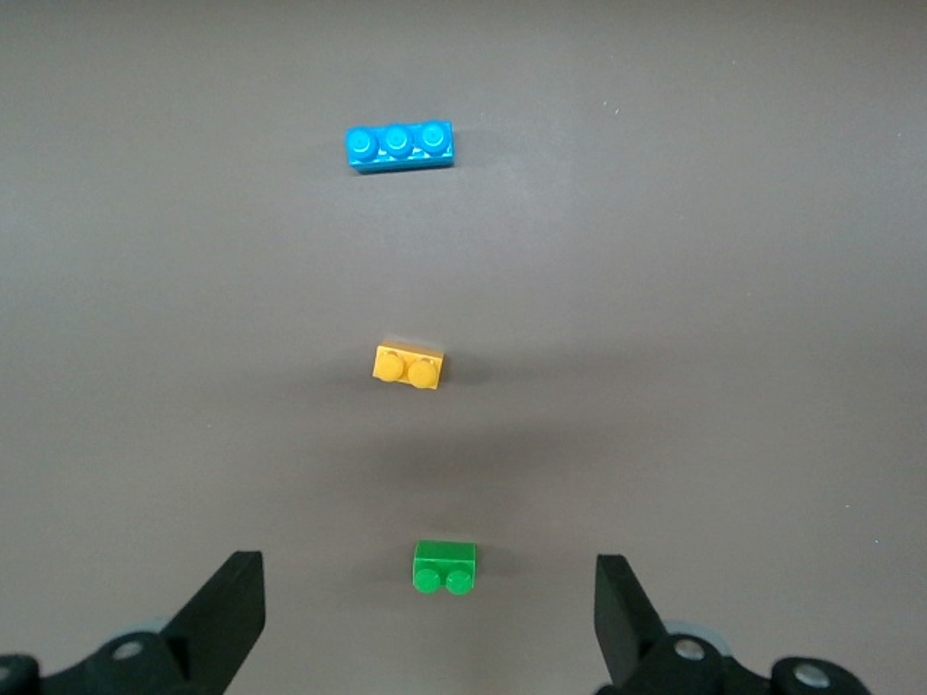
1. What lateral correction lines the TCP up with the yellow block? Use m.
0.053 meters left
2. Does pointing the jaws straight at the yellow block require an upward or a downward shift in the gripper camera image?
up
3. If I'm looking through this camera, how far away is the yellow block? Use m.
0.524 meters
